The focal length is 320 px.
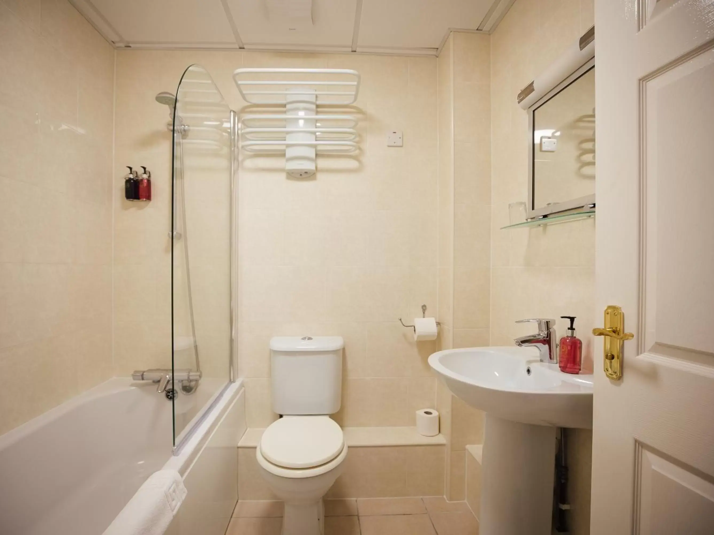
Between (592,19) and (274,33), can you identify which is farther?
(274,33)

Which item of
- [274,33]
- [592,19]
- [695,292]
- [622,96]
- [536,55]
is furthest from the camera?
[274,33]

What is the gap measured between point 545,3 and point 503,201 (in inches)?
30.0

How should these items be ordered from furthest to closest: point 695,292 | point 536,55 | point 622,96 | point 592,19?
1. point 536,55
2. point 592,19
3. point 622,96
4. point 695,292

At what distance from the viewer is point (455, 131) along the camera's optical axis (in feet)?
5.43

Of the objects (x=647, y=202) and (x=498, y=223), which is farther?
(x=498, y=223)

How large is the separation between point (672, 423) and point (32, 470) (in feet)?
6.12

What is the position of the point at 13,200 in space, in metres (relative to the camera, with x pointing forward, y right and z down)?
(1.13, -1.29, -0.25)

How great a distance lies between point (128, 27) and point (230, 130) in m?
0.68

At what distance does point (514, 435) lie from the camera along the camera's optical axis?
1.05 metres

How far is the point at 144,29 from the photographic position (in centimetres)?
155

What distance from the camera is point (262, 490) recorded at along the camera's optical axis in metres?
1.59

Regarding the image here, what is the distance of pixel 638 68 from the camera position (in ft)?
2.20

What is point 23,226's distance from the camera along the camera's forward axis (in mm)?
1175

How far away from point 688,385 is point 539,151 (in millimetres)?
968

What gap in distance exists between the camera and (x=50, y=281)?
4.25ft

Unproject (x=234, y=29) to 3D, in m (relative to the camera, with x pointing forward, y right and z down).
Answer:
(1.57, -0.62, -1.19)

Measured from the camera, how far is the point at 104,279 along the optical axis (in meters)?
1.61

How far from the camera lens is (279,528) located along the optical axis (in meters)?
1.44

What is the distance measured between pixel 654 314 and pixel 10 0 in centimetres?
220

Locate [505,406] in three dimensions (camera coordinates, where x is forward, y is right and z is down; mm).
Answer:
(907, 408, 386)

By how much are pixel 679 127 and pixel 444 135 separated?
1226 millimetres

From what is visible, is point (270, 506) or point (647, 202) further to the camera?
point (270, 506)
